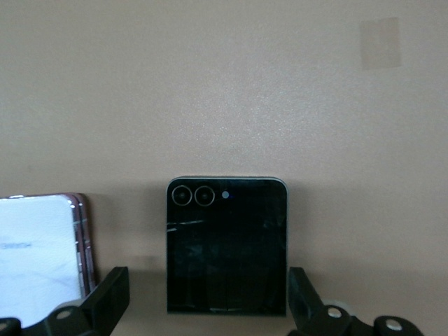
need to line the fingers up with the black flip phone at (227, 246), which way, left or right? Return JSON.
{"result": "right"}
